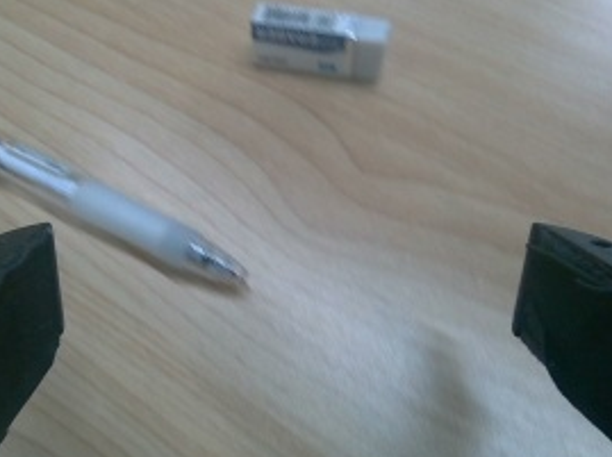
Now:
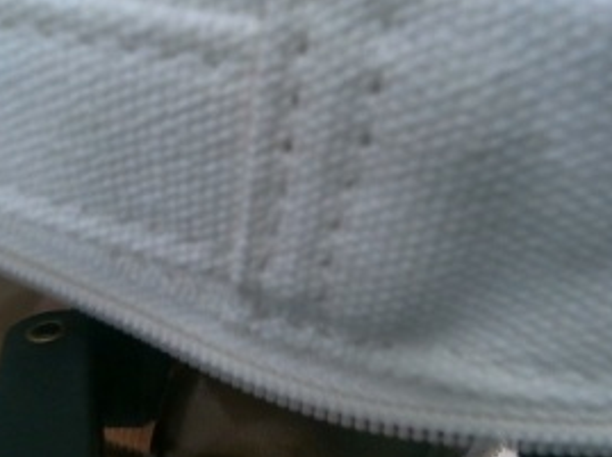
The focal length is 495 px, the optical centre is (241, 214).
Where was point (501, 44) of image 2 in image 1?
out of view
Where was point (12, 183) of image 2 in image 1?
out of view
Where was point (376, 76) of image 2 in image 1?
out of view
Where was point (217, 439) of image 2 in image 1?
out of view
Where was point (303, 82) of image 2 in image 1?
out of view
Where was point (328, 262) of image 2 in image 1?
out of view
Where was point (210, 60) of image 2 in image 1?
out of view
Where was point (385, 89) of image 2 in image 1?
out of view
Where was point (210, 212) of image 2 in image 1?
out of view
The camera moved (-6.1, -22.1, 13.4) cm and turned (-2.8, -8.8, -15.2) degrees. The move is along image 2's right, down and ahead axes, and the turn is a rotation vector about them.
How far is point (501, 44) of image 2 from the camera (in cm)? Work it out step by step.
Match in image 1: out of view, so can't triangulate
Estimated depth: about 4.3 cm
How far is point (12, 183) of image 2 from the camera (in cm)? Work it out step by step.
Match in image 1: out of view, so can't triangulate
Estimated depth: about 5.7 cm
